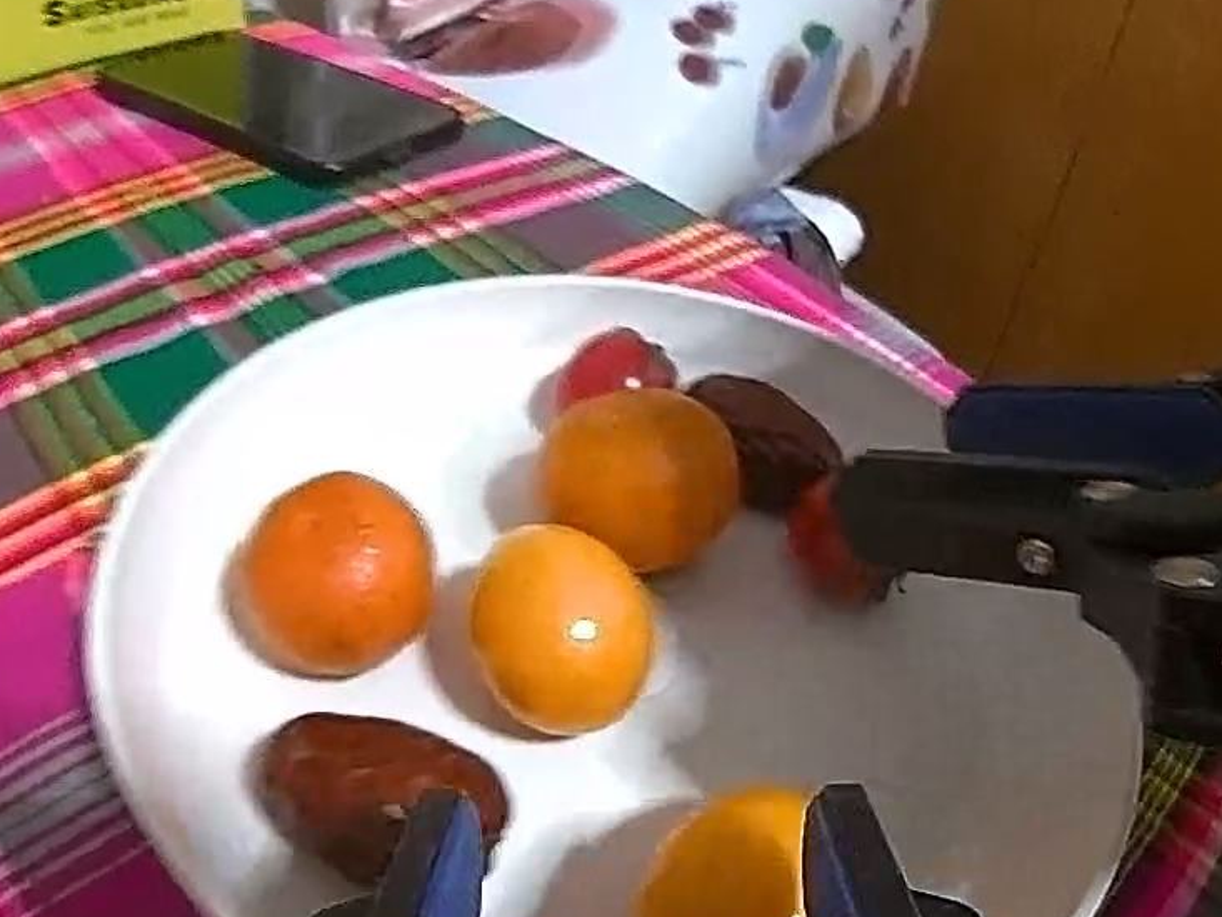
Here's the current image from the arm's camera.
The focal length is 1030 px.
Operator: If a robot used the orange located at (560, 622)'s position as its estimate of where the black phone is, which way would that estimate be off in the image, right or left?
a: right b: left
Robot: a
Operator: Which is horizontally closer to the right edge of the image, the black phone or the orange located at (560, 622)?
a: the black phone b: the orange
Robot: b
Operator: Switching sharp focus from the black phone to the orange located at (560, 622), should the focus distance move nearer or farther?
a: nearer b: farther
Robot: a
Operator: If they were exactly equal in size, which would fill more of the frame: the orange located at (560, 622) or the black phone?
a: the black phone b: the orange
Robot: b
